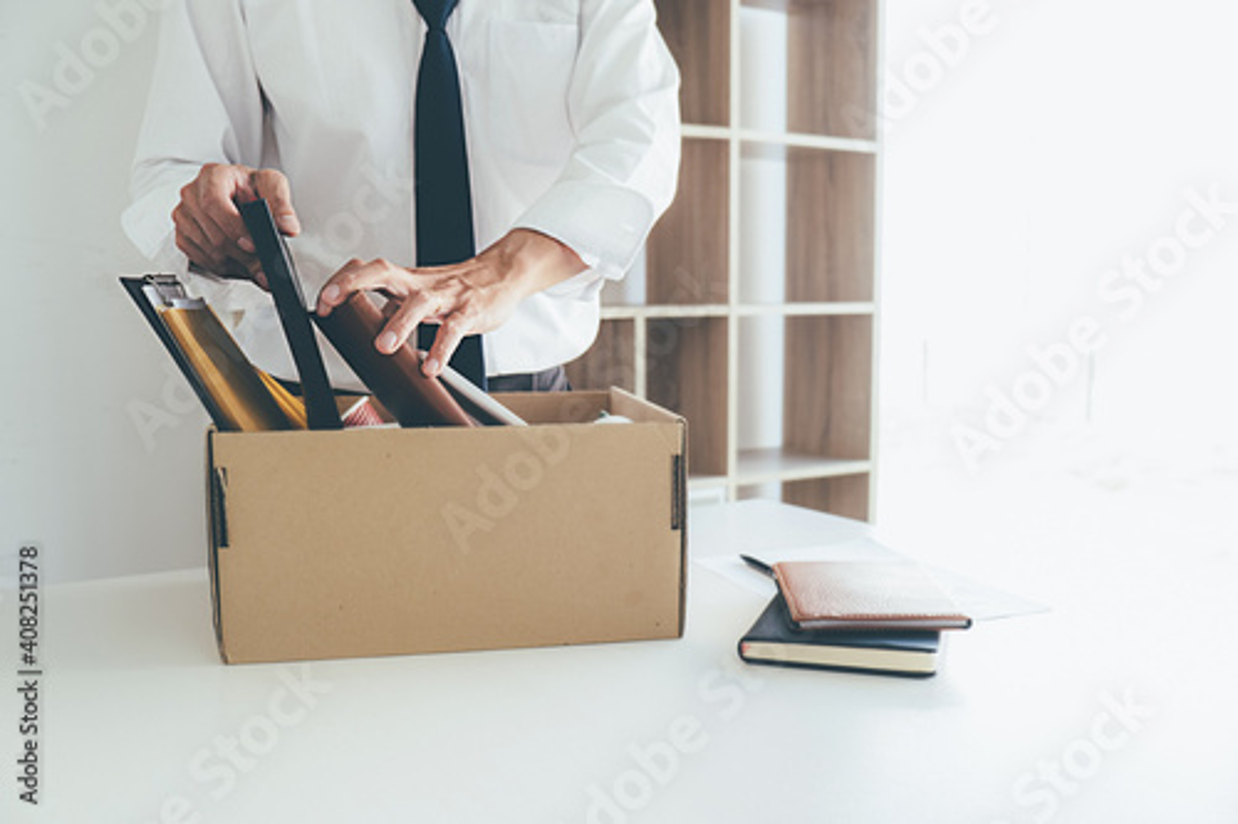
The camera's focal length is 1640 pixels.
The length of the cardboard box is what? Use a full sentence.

The real-world length of the cardboard box comes to approximately 0.39 m.

